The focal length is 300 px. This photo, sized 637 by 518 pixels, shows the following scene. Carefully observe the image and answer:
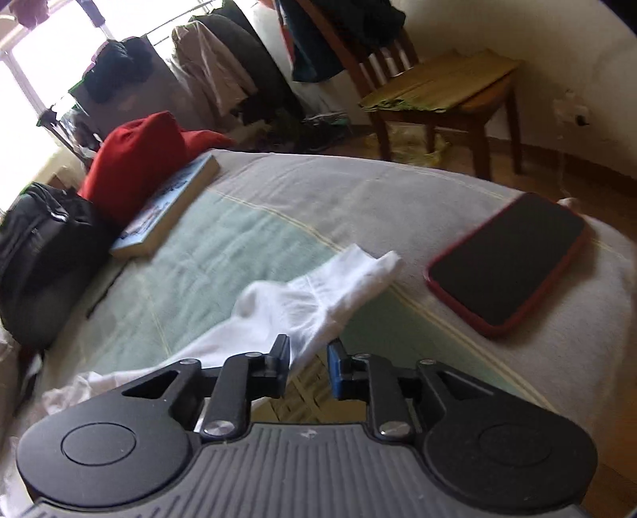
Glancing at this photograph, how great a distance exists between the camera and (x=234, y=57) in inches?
50.93

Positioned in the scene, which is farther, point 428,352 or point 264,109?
point 264,109

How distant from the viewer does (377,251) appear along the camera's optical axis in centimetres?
23.0

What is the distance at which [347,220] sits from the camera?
273 mm

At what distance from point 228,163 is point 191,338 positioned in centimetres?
45.0

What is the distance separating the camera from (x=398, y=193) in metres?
0.278

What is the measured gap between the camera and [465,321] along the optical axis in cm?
16.0

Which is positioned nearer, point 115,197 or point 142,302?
point 142,302

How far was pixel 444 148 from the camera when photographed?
1102mm

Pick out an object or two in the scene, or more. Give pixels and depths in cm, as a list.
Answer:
- wooden chair [480, 147]: 59.0 cm
- red case [509, 259]: 16.8 cm
- book [167, 207]: 48.5 cm

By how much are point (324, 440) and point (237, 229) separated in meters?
0.319

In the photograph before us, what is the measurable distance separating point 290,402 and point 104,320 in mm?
366

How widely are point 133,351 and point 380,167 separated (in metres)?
0.360

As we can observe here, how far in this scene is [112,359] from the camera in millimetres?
296

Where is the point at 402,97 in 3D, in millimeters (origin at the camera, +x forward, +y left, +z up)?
(644, -242, 458)

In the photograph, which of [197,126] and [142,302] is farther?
[197,126]

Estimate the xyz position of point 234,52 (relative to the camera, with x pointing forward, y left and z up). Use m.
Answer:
(1.282, 0.421, 1.246)

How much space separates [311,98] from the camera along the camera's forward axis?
1650 mm
